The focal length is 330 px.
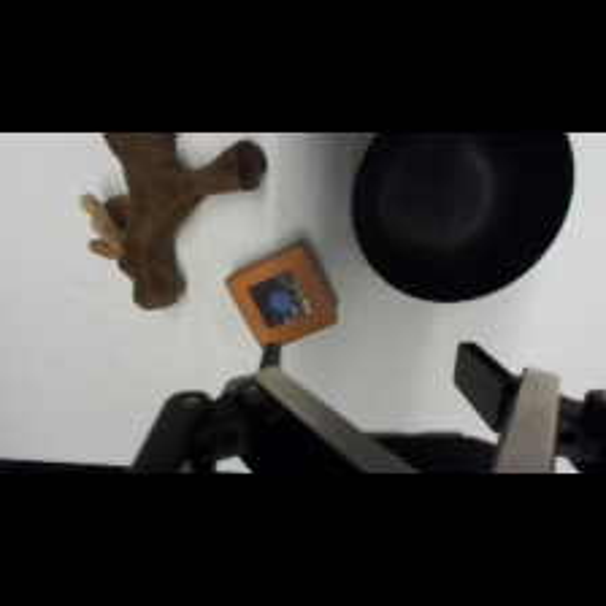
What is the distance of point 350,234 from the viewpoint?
34.9cm

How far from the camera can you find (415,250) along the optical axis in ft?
1.14

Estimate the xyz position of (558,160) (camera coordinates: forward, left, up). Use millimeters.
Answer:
(277, -215, 124)

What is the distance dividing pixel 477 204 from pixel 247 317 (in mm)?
263

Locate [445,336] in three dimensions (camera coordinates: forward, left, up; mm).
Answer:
(380, -164, -35)

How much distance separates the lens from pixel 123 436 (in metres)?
0.45

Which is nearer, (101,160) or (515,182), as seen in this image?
(515,182)

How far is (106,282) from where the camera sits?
0.38m

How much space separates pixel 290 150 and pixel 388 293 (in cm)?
18.3

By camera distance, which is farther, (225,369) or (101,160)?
(225,369)

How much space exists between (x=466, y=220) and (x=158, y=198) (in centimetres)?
30.2

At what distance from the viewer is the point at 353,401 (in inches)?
16.33

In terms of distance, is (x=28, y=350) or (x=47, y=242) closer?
(x=47, y=242)

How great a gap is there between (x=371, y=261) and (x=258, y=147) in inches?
6.31

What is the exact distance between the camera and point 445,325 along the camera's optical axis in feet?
1.23

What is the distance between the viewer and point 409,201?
0.33 m

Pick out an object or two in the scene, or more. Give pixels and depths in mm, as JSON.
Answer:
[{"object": "block", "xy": [280, 298], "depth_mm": 339}, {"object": "brown toy", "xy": [160, 209], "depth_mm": 301}, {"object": "black bowl", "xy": [463, 209], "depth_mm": 334}]

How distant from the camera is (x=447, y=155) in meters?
0.32
